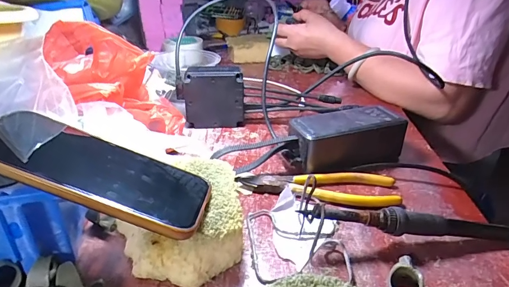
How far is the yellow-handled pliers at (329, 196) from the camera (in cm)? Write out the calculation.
Edges: (236, 181), (398, 195)
Real size parallel to the image plane ≈ 16.6 cm
Size in pixels = √((398 - 236)² + (195 - 181)²) = 163 px
Focal length ≈ 350 px
Depth = focal length · real size / size in pixels = 350 · 16.6 / 163 = 35.6 cm
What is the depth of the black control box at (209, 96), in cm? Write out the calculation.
Edges: (213, 66), (213, 128)
Real size parallel to the image plane ≈ 8.5 cm
Size in pixels = 128 - 66 = 62 px
Depth = focal length · real size / size in pixels = 350 · 8.5 / 62 = 48.0 cm
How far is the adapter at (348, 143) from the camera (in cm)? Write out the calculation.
Edges: (298, 145), (407, 128)
Real size parallel to the image plane ≈ 12.6 cm
Size in pixels = √((407 - 298)² + (145 - 128)²) = 110 px
Depth = focal length · real size / size in pixels = 350 · 12.6 / 110 = 40.1 cm
